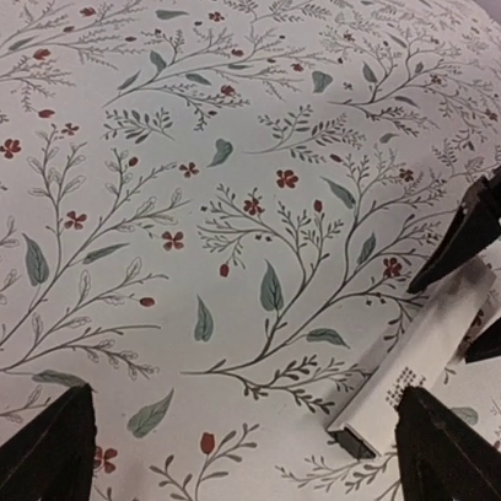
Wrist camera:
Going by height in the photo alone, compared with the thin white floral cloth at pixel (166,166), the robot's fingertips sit lower.
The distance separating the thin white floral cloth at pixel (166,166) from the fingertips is 21cm.
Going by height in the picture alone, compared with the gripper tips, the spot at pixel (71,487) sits lower.
